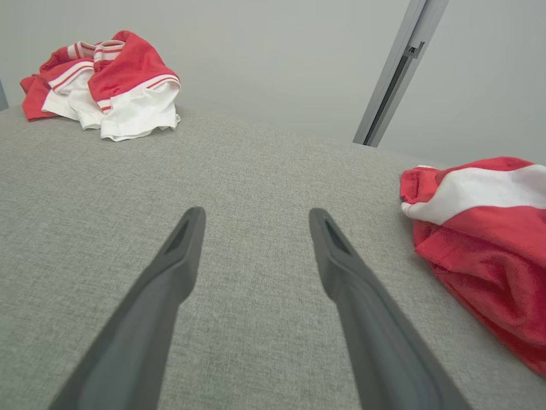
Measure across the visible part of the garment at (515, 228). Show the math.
True size ~ 13.9 cm
Edge pixels: (515, 158), (515, 353)
Apparent size = 353 - 158 = 195 px
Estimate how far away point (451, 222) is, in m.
0.199
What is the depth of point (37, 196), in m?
0.215
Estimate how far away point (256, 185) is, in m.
0.270
